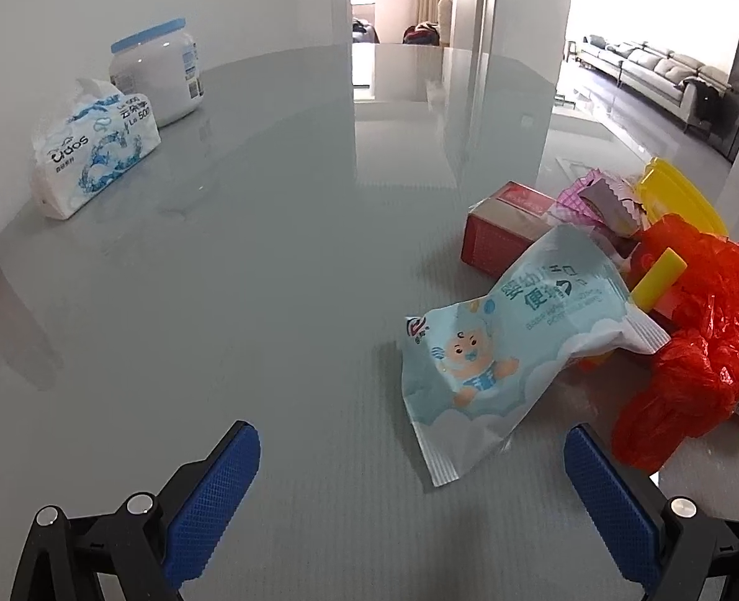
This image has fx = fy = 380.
Estimate the distance from the camera to the surface at (426, 516). Answer in inches. Format: JSON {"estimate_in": 5.1}
Range to the surface at (374, 456) in inches? Format: JSON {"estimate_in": 5.9}
From the camera's point of view, is the surface at (701, 489) or the surface at (179, 140) farther away? Format: JSON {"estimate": "surface at (179, 140)"}
What's the range from the camera to the surface at (329, 122) in inches? Format: JSON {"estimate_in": 16.3}
Let me know the depth of the surface at (735, 298). Answer in inches. Format: JSON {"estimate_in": 4.1}
From the camera, how far is the surface at (581, 71) in inches? Format: JSON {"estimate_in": 170.4}
Give an estimate of the distance between the surface at (581, 71) and the surface at (329, 122). Answer in inches. Format: JSON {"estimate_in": 236.4}
